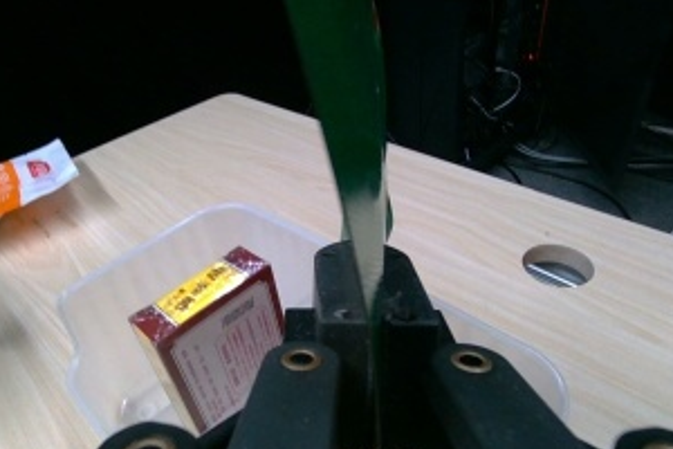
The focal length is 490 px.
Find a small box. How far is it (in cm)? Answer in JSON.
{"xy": [209, 328], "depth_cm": 19.9}
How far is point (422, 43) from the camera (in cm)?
137.6
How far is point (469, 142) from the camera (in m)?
1.601
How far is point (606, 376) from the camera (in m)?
0.292
